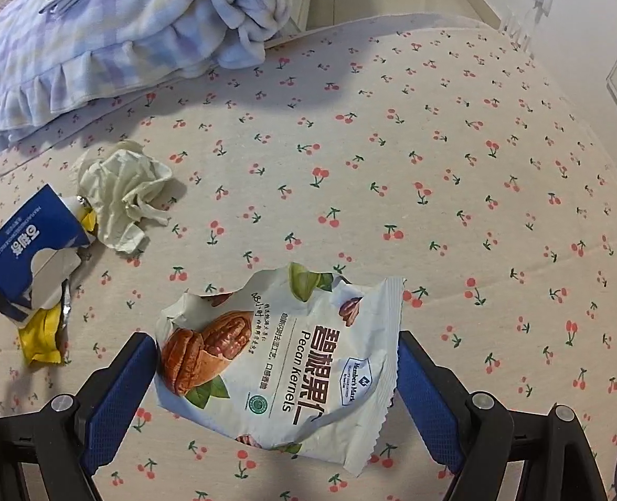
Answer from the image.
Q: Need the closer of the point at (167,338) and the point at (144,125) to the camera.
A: The point at (167,338)
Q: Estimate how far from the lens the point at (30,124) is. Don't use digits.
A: Twenty-seven centimetres
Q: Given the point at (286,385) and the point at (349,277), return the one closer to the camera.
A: The point at (286,385)
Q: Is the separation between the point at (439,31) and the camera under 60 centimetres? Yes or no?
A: Yes
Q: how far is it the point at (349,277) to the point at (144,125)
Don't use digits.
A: Twenty-six centimetres
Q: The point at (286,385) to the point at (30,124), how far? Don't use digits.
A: Forty-three centimetres
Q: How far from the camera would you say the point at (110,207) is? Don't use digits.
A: Twenty-one centimetres
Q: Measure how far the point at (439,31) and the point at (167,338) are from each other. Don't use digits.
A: Forty-two centimetres
